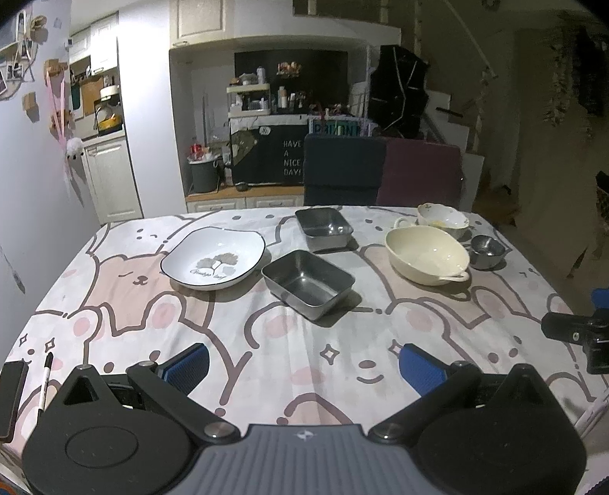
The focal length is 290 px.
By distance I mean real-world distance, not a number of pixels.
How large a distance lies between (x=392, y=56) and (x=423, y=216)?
166.2 cm

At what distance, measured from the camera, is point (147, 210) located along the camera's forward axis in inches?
87.32

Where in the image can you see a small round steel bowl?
(487, 250)

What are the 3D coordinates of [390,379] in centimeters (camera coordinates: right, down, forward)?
(11.5, 17.3, 34.1)

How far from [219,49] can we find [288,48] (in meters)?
0.572

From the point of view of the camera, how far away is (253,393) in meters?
0.325

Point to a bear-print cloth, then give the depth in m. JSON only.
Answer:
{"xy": [266, 345], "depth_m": 0.395}

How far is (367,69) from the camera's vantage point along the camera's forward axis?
179.0 cm

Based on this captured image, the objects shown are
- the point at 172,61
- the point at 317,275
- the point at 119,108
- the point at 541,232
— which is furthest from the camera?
the point at 541,232

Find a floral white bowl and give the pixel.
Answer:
(443, 220)

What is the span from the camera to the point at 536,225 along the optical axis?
7.282ft

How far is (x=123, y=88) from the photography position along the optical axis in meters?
1.649

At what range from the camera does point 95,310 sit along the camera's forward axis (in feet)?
1.424

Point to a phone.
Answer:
(12, 399)

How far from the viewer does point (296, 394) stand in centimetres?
32.4

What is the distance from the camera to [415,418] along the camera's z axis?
0.195 ft

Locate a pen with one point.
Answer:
[45,383]

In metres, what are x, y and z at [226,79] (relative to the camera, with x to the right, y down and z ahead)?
(-0.662, -1.469, 2.126)

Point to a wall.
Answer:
[27,190]

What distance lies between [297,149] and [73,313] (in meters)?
1.992

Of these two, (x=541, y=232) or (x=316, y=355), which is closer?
(x=316, y=355)

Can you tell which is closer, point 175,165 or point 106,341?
point 106,341

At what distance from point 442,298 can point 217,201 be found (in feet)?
6.794
